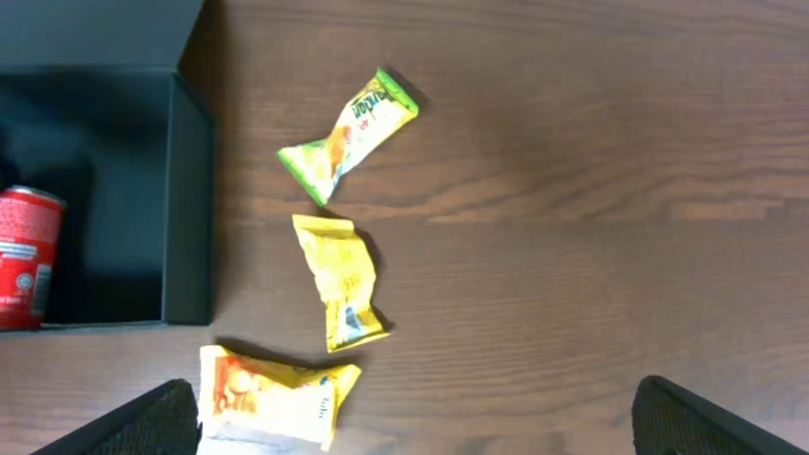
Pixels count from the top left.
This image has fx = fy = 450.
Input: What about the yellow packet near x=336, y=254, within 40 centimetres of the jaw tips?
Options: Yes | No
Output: Yes
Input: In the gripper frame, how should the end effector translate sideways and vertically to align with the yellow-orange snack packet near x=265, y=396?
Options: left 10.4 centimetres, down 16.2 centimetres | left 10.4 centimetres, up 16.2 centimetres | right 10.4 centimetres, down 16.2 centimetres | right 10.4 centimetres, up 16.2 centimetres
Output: left 10.4 centimetres, down 16.2 centimetres
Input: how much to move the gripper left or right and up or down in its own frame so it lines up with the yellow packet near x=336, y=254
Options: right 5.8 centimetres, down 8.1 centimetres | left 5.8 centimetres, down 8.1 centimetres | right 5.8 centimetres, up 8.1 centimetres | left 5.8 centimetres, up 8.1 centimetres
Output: left 5.8 centimetres, down 8.1 centimetres
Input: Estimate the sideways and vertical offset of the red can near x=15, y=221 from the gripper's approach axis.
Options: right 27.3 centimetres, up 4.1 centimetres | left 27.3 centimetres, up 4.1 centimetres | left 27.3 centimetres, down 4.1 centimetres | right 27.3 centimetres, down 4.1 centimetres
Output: left 27.3 centimetres, down 4.1 centimetres
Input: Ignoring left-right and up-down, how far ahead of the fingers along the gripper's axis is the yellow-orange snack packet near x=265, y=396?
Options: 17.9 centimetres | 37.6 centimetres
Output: 17.9 centimetres
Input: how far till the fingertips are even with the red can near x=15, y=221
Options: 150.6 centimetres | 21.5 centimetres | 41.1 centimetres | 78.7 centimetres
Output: 21.5 centimetres
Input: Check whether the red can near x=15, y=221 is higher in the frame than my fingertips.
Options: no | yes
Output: yes
